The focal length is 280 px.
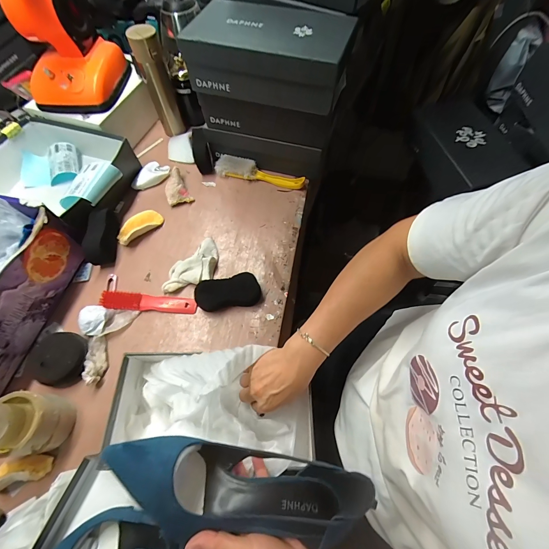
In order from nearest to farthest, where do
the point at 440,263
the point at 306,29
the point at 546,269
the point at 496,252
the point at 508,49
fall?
the point at 546,269, the point at 496,252, the point at 440,263, the point at 306,29, the point at 508,49

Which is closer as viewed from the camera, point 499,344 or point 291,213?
point 499,344

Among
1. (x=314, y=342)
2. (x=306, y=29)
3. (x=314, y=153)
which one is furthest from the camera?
(x=314, y=153)

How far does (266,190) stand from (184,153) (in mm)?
243

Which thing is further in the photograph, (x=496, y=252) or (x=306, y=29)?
(x=306, y=29)

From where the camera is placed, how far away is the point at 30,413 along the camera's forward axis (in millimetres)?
427

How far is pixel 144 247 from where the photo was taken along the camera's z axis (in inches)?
25.26

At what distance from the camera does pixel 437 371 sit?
255 millimetres

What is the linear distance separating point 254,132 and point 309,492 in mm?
660

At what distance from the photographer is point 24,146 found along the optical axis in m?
0.72

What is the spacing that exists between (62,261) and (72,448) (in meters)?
0.34

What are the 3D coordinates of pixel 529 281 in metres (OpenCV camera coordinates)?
(0.187, 0.005, 0.204)

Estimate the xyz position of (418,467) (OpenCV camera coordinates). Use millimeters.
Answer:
(143, 191, 274)

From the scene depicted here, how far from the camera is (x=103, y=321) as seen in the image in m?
0.54

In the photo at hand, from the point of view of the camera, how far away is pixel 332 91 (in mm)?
503

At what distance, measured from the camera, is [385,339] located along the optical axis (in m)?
0.44

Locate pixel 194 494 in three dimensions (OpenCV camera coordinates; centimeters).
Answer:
(-8.5, 23.4, 29.7)

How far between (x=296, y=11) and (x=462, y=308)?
61.1 cm

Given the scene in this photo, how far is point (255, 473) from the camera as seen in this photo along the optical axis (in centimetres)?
35.7

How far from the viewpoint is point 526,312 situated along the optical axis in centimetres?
20.0

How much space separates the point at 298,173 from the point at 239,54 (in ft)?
0.97

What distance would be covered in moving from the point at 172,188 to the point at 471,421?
698 mm

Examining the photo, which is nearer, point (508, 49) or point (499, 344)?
point (499, 344)
